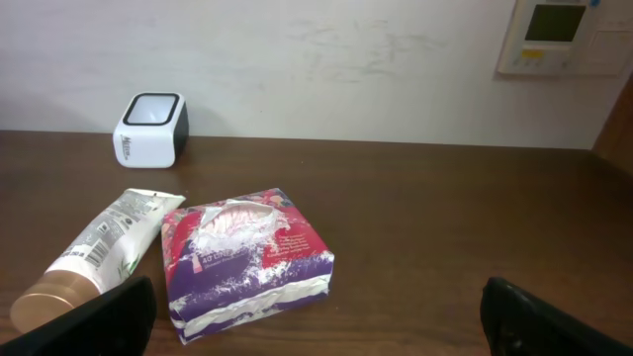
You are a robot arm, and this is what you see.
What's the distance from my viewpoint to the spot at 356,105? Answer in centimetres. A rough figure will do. 60
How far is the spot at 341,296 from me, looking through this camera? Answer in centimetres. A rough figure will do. 30
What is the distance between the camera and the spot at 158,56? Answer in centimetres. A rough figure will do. 56
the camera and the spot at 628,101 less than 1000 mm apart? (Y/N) Y
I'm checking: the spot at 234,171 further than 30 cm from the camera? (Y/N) Y
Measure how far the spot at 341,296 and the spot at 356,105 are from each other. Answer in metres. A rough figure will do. 0.39
